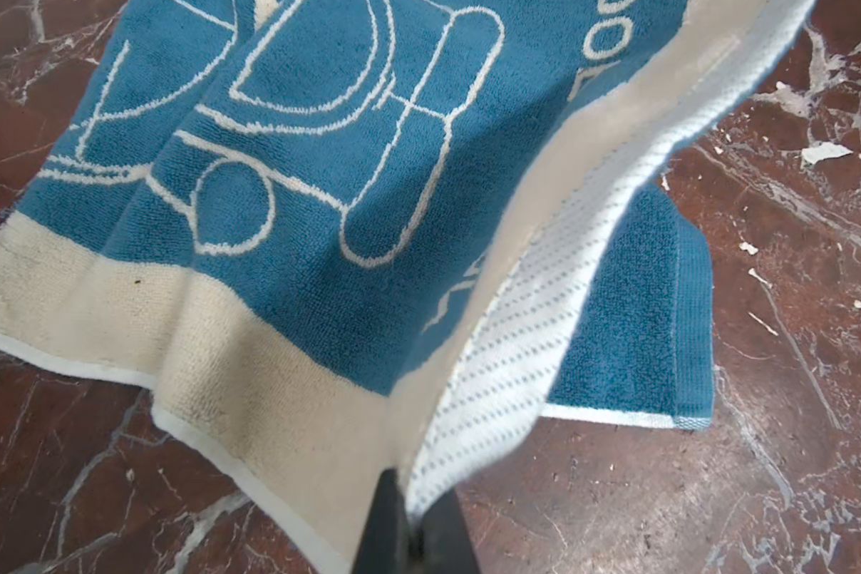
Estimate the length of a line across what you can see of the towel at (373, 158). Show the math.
Actual size ≈ 31.2 cm
Opposite edges: (90, 84), (703, 245)
Size in the image = sqrt((703 - 90)^2 + (245 - 84)^2) = 634 px
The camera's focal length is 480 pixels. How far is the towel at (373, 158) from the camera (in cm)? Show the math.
Depth = focal length * actual size / size in the image = 480 * 31.2 / 634 = 23.6 cm
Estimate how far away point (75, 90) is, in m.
0.269
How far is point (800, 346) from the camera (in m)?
0.229
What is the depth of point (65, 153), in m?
0.232
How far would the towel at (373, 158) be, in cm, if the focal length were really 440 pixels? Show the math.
Depth = focal length * actual size / size in the image = 440 * 31.2 / 634 = 21.7 cm
